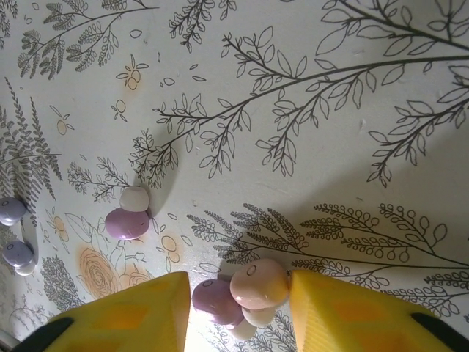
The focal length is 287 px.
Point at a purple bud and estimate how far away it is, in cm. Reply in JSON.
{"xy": [214, 300], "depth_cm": 10.6}
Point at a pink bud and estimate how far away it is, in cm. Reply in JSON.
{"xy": [260, 283], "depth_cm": 9.4}
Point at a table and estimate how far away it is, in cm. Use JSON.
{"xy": [330, 147], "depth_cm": 8.2}
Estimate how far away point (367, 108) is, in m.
0.074
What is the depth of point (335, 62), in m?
0.076
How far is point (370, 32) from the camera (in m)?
0.070
